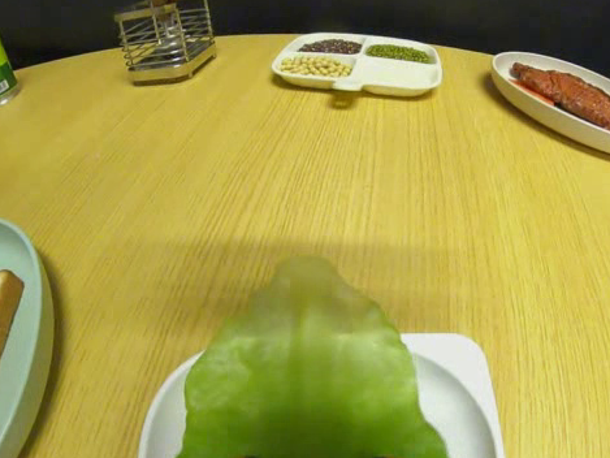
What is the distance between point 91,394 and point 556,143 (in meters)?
0.377

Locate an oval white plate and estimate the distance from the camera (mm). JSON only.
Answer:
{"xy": [584, 106], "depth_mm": 319}

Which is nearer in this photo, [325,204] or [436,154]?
[325,204]

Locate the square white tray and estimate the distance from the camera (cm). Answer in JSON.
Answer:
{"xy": [467, 393], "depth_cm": 14.3}

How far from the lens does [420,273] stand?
20.5 cm

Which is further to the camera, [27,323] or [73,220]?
[73,220]

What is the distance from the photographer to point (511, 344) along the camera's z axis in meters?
0.170

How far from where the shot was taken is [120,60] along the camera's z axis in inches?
20.64

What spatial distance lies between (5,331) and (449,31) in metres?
0.638

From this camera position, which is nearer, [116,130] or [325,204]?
[325,204]

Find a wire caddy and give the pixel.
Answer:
(165,38)

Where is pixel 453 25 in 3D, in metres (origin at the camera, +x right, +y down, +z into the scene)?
(0.202, -0.348, 0.524)

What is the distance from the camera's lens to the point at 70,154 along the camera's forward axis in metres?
0.327

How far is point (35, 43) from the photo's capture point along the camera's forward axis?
0.579 meters

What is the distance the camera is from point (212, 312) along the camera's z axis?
0.192 metres

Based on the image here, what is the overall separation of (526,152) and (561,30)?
403mm

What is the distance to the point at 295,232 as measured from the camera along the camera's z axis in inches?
9.10

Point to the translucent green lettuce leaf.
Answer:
[311, 393]

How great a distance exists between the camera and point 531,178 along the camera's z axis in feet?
0.878

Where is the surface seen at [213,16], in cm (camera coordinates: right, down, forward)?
(-13.5, -37.3, 55.7)

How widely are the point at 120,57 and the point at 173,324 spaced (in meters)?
0.528
